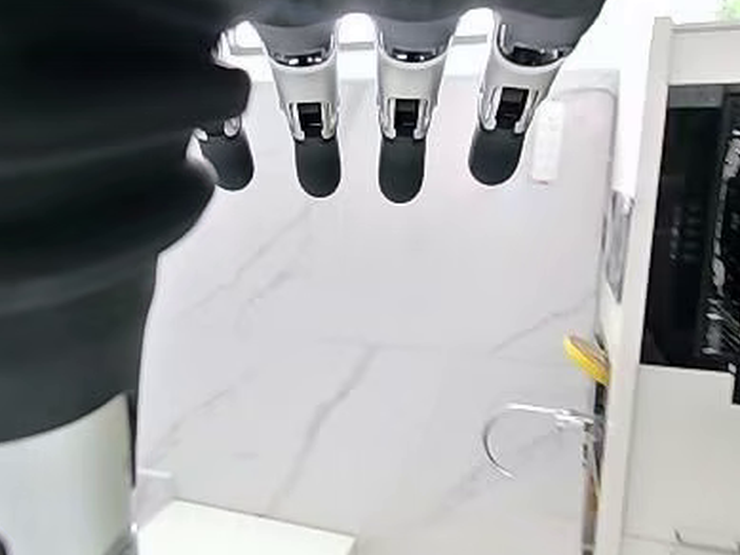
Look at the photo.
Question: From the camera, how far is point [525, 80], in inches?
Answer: 6.1 in.

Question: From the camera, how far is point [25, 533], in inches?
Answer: 2.8 in.

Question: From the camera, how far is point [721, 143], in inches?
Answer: 42.2 in.

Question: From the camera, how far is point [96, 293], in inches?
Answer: 2.4 in.

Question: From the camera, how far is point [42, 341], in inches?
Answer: 2.3 in.

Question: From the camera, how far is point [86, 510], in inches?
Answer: 2.9 in.

